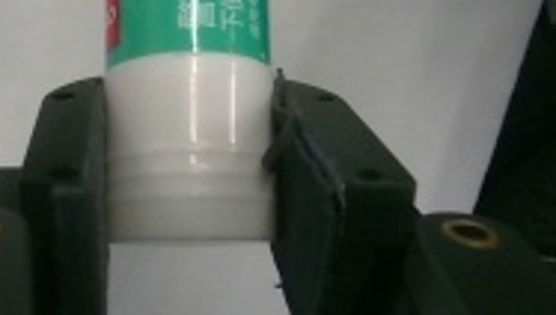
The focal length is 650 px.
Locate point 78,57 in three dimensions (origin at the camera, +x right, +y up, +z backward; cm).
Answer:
(-6.6, 3.4, -21.0)

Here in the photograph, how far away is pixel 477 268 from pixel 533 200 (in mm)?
235

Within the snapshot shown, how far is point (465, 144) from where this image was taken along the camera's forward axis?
27.2 cm

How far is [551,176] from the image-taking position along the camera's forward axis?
0.995 feet

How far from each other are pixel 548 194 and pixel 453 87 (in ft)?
0.21

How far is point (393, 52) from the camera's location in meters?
0.27

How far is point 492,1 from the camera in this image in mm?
297

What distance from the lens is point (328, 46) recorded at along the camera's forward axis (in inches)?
10.05

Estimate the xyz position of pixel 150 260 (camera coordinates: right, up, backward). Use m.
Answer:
(-0.041, -0.033, -0.204)

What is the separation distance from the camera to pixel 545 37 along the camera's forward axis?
1.106ft

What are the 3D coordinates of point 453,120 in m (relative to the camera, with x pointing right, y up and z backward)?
(0.066, 0.014, -0.273)

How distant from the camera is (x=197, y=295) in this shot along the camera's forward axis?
20.8 centimetres

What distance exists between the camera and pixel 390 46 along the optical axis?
268 mm

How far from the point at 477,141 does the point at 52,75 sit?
0.548ft

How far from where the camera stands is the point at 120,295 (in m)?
0.20

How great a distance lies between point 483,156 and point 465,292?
8.31 inches
